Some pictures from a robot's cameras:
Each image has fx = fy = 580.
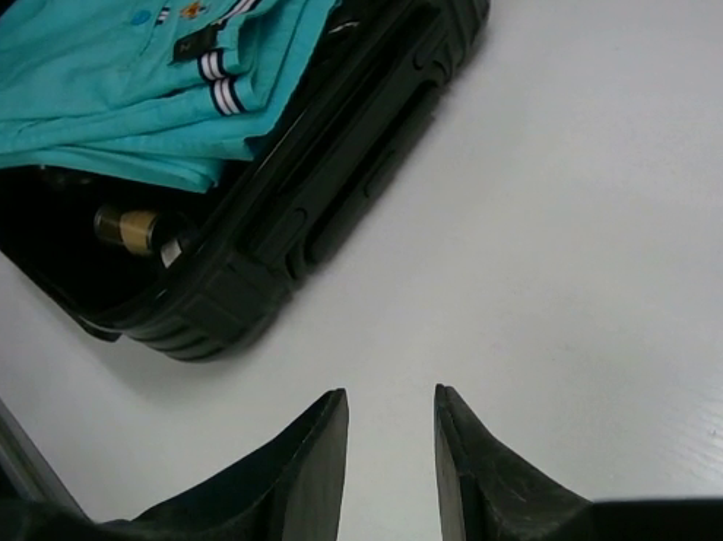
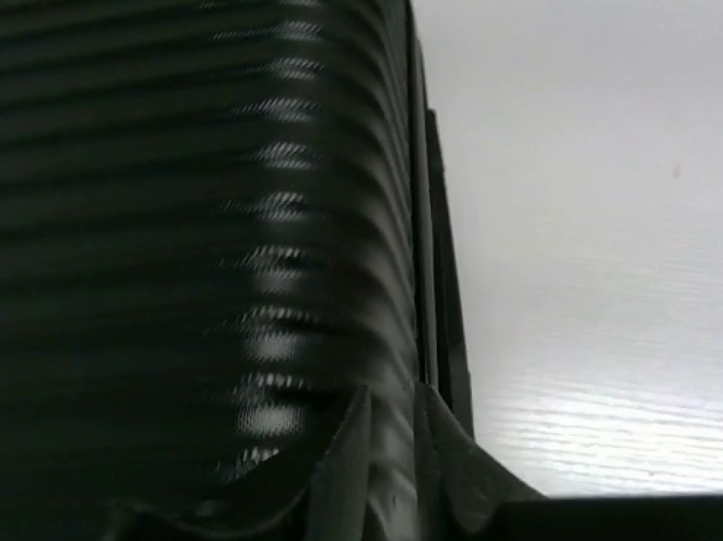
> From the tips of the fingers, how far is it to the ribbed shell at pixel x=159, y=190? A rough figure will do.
Approx. 0.11 m
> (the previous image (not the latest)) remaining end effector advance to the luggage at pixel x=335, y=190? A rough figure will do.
Approx. 0.25 m
